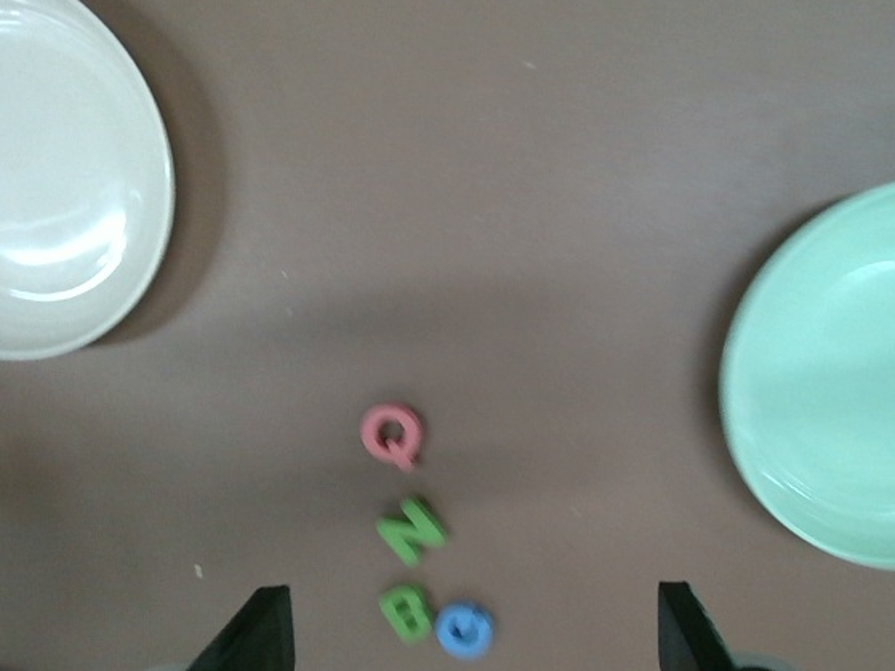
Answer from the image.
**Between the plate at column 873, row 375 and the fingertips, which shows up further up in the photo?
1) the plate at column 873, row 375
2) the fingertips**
1) the plate at column 873, row 375

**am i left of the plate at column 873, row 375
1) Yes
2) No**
1) Yes

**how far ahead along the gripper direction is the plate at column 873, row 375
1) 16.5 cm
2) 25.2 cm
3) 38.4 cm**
1) 16.5 cm

